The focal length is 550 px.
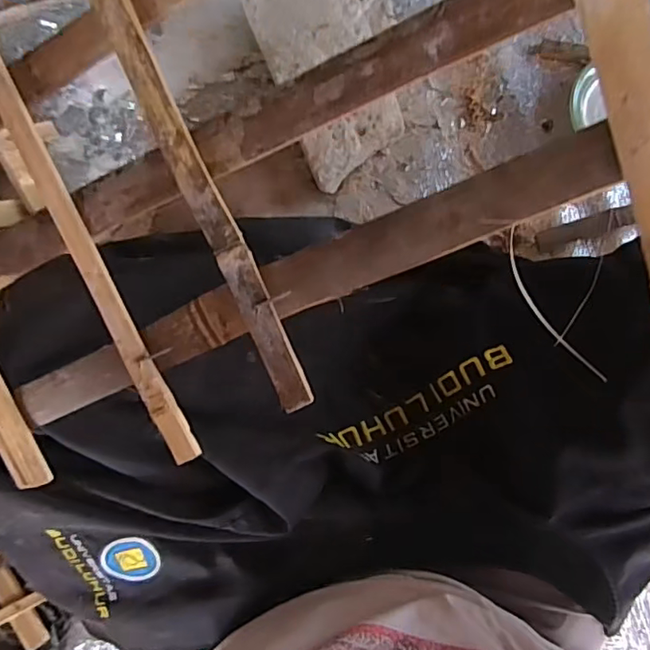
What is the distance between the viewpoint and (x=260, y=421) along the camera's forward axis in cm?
42.2

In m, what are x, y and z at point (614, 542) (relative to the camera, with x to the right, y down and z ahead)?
(0.244, 0.183, 0.416)

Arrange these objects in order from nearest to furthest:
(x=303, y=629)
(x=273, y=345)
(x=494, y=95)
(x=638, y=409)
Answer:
(x=273, y=345)
(x=303, y=629)
(x=638, y=409)
(x=494, y=95)

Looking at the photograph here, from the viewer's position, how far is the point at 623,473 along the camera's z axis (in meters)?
0.410

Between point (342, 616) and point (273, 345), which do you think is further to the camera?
point (342, 616)

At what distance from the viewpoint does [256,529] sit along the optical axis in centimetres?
41.6

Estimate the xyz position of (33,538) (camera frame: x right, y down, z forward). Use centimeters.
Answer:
(-21.8, 16.5, 43.2)

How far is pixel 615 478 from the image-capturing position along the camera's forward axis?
0.411m

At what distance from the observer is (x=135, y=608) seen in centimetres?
45.8

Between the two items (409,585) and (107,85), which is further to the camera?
(107,85)

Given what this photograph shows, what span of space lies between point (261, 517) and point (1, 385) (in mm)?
192

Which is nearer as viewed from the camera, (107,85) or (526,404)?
(526,404)

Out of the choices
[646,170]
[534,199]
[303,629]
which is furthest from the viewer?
[303,629]

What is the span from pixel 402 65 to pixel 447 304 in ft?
1.088

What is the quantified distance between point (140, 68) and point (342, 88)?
92mm

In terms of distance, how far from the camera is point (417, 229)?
252mm

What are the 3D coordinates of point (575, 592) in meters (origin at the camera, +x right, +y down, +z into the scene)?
(0.213, 0.227, 0.418)

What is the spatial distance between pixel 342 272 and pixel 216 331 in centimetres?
7.4

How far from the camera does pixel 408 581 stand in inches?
16.72

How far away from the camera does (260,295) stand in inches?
10.82

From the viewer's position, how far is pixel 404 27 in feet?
0.817

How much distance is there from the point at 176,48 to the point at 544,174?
23.16 inches

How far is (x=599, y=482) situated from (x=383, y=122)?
41.1cm
